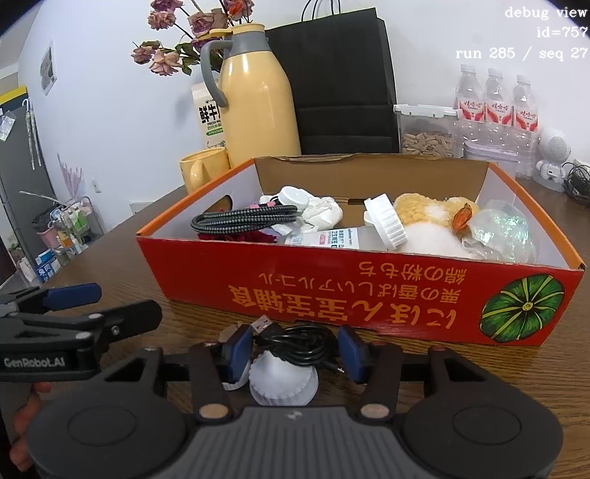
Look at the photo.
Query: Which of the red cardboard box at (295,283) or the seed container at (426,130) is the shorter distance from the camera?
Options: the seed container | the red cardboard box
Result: the red cardboard box
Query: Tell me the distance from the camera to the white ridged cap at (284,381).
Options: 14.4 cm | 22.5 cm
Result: 14.4 cm
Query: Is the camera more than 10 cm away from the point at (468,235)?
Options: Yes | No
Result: Yes
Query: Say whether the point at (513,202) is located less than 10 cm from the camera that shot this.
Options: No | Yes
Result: No
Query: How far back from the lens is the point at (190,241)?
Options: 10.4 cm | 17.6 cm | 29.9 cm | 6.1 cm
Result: 17.6 cm
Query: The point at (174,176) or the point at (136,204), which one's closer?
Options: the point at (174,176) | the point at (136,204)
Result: the point at (174,176)
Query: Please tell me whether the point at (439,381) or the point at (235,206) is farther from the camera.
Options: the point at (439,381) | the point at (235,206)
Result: the point at (235,206)
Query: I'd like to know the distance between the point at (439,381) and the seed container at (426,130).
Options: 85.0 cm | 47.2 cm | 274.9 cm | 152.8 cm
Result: 47.2 cm
